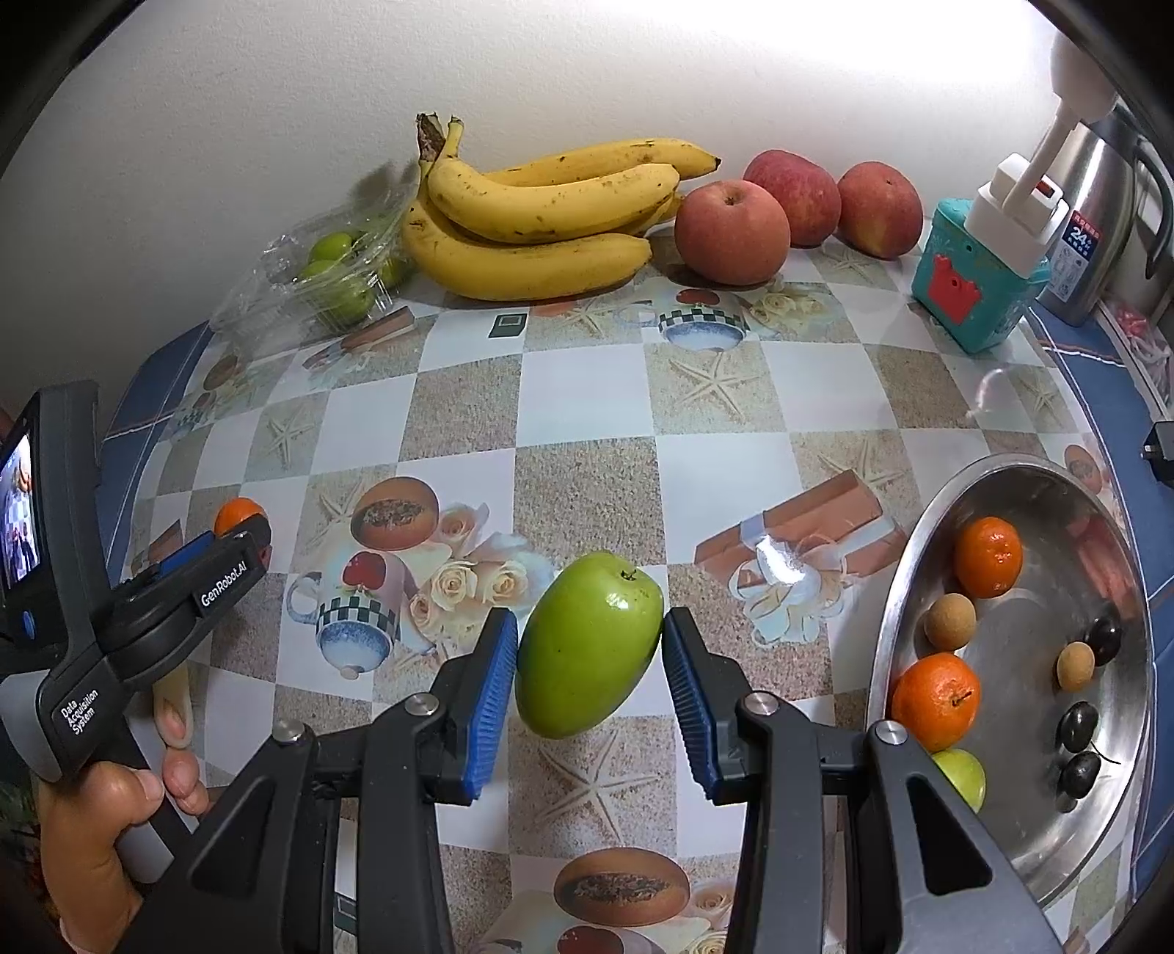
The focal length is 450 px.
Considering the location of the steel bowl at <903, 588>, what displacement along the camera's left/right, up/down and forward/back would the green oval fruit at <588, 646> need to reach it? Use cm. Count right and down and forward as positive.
(11.6, -0.5, 2.4)

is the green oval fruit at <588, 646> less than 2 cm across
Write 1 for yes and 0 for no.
0

